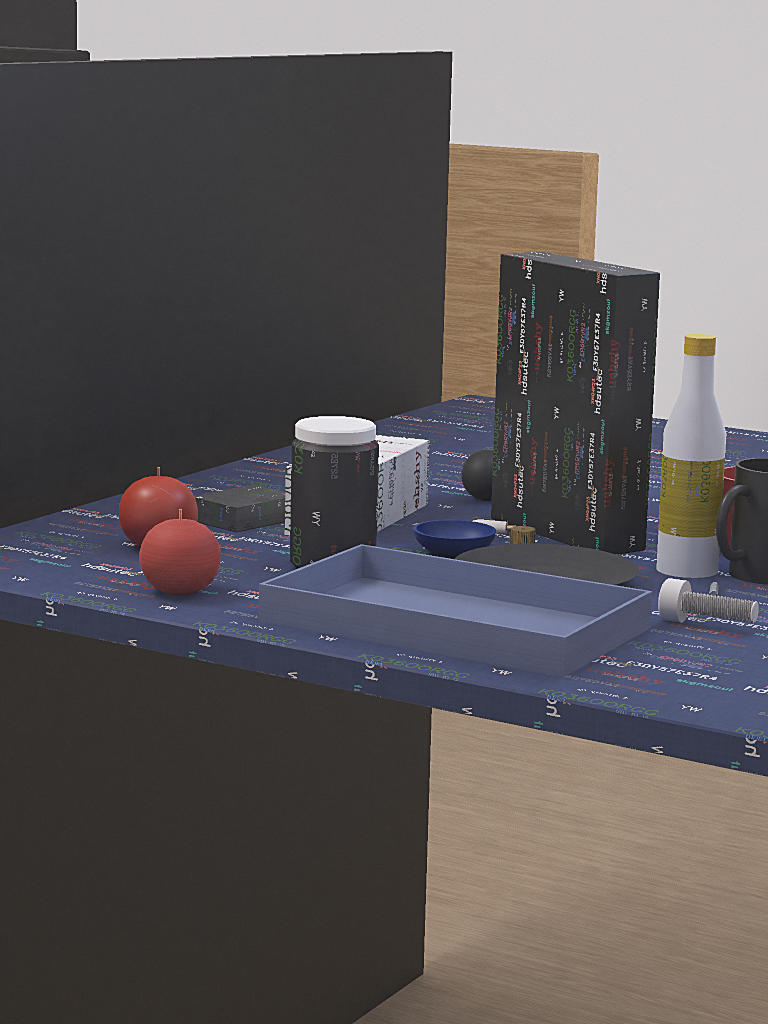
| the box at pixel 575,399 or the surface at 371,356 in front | the box at pixel 575,399 |
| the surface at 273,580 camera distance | 2.06 meters |
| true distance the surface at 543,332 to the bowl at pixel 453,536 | 0.23 meters |
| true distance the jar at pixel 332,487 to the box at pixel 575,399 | 0.29 meters |
